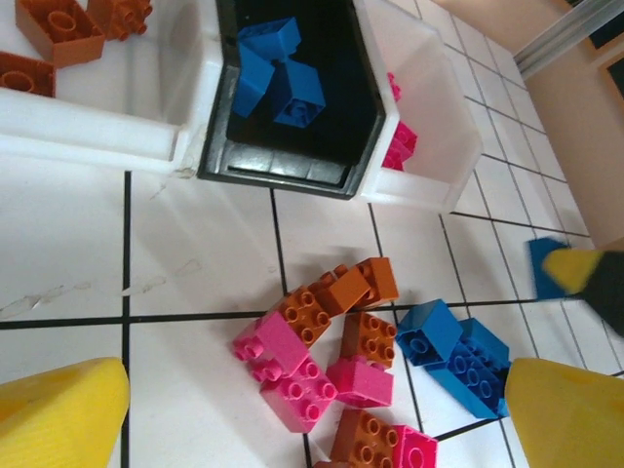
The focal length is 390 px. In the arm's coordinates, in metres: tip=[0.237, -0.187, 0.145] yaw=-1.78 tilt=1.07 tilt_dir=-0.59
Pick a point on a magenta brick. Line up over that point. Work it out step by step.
Magenta brick: pixel (416, 448)
Spot straight below the gripper: (159, 408)
Gap right in the image ≈ 0.158 m
Gap up in the image ≈ -0.019 m
Image right, in the arm's axes = (cos(yaw), sin(yaw)) = (cos(-1.78), sin(-1.78)) = (-0.208, -0.978)
Image up, in the arm's axes = (-sin(yaw), cos(yaw)) = (0.978, -0.208)
Move = gap right × image right + gap up × image up = 0.158 × (-0.208, -0.978) + (-0.019) × (0.978, -0.208) = (-0.051, -0.151) m
Target = tip + move = (0.237, -0.187) + (-0.051, -0.151) = (0.186, -0.338) m
Distance to move = √((-0.051)² + (-0.151)²) = 0.159 m
Lined up before the move (within 0.02 m)? 0.159 ≥ 0.02, so no
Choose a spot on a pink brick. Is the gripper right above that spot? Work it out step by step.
Pink brick: pixel (363, 384)
Spot straight below the gripper: (159, 408)
Gap right in the image ≈ 0.108 m
Gap up in the image ≈ 0.016 m
Image right, in the arm's axes = (cos(yaw), sin(yaw)) = (cos(-1.78), sin(-1.78)) = (-0.208, -0.978)
Image up, in the arm's axes = (-sin(yaw), cos(yaw)) = (0.978, -0.208)
Move = gap right × image right + gap up × image up = 0.108 × (-0.208, -0.978) + 0.016 × (0.978, -0.208) = (-0.007, -0.109) m
Target = tip + move = (0.237, -0.187) + (-0.007, -0.109) = (0.230, -0.296) m
Distance to move = √((-0.007)² + (-0.109)²) = 0.109 m
Lined up (within 0.02 m)? 0.109 ≥ 0.02, so no
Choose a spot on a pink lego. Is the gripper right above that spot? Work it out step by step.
Pink lego: pixel (299, 399)
Spot straight below the gripper: (159, 408)
Gap right in the image ≈ 0.071 m
Gap up in the image ≈ 0.007 m
Image right, in the arm's axes = (cos(yaw), sin(yaw)) = (cos(-1.78), sin(-1.78)) = (-0.208, -0.978)
Image up, in the arm's axes = (-sin(yaw), cos(yaw)) = (0.978, -0.208)
Move = gap right × image right + gap up × image up = 0.071 × (-0.208, -0.978) + 0.007 × (0.978, -0.208) = (-0.008, -0.071) m
Target = tip + move = (0.237, -0.187) + (-0.008, -0.071) = (0.229, -0.258) m
Distance to move = √((-0.008)² + (-0.071)²) = 0.071 m
Lined up (within 0.02 m)? 0.071 ≥ 0.02, so no
